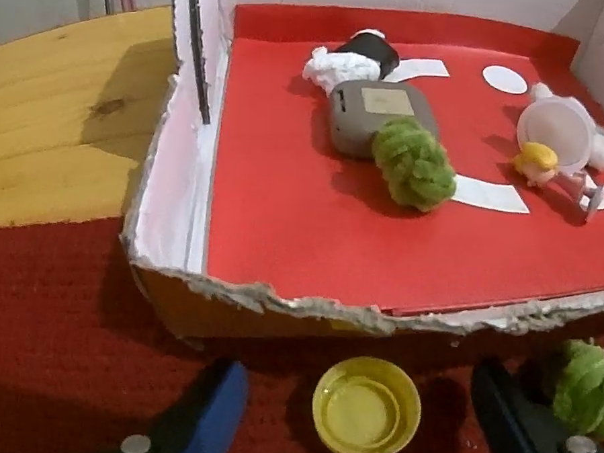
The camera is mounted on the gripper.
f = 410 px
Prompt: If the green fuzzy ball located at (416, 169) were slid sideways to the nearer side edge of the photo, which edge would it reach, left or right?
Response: Right.

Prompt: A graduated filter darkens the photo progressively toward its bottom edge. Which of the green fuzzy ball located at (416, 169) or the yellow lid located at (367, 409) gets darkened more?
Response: The yellow lid.

